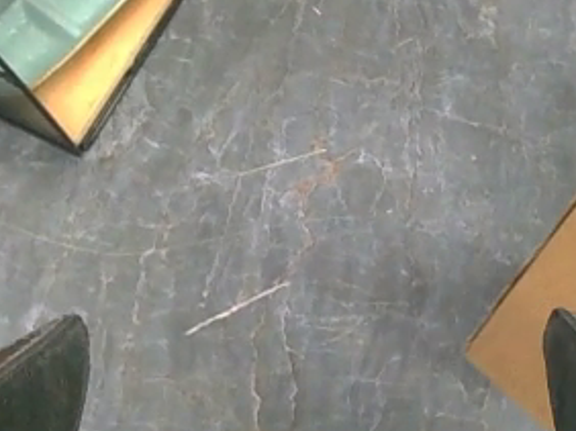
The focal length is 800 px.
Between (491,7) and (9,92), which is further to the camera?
(491,7)

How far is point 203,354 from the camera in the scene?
0.472 metres

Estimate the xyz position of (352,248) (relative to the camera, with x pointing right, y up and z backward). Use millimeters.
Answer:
(39, -20, -483)

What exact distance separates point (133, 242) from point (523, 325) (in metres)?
0.289

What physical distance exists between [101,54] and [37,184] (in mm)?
94

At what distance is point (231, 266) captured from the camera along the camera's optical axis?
488 mm

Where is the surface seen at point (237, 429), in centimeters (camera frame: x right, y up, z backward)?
(-2.8, -12.2, -45.5)

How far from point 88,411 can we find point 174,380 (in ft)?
0.173

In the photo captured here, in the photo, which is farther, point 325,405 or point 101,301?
point 101,301

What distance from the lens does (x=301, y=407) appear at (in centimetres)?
45.5

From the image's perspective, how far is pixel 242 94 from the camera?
0.527 meters

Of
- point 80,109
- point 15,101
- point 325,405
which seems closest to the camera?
point 325,405

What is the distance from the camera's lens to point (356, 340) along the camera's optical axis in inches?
18.28

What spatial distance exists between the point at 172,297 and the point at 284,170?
105 mm

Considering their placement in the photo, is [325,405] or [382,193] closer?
[325,405]

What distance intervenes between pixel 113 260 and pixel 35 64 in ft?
0.441

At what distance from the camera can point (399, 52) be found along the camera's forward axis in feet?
1.723

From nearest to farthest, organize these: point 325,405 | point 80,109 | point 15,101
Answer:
point 325,405
point 15,101
point 80,109

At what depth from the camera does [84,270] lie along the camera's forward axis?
49.8cm

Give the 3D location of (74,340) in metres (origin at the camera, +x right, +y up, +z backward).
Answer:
(-0.037, -0.022, -0.142)

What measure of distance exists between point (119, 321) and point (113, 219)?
0.066 meters

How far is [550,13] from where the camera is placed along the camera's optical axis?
1.715 feet

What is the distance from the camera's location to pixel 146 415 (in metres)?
0.463
